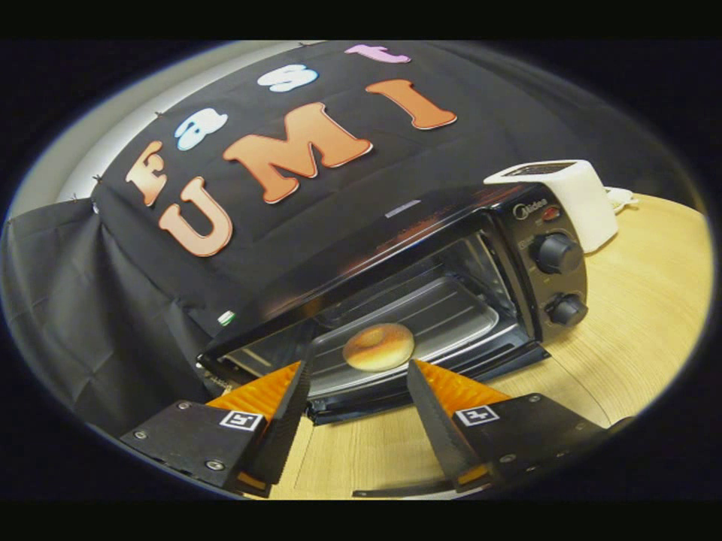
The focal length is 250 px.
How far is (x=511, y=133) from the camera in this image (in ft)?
1.99

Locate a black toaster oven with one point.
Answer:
(394, 278)

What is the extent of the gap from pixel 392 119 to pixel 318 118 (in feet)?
0.72

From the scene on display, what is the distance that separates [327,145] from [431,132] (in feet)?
1.05

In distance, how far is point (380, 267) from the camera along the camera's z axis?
6.55 inches

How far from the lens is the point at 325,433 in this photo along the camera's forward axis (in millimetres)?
254

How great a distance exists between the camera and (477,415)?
0.06 m

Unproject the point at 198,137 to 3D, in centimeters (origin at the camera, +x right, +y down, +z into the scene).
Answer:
(-55.7, -53.9, 58.9)

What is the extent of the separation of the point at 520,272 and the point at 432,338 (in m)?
0.12

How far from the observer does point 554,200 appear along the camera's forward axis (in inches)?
4.94

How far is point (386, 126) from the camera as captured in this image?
0.62 metres

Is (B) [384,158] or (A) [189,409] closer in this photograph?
(A) [189,409]

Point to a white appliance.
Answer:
(567, 195)

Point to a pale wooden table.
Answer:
(635, 353)

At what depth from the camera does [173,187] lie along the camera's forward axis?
0.66 m

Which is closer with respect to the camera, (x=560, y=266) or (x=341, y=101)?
(x=560, y=266)

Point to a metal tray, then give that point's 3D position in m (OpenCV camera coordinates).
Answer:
[447, 315], at (0.093, 0.055, 0.249)

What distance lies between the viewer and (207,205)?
0.70m

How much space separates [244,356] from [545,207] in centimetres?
33.3

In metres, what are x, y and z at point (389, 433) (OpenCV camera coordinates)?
(0.033, 0.206, 0.213)

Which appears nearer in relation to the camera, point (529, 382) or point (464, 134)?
point (529, 382)
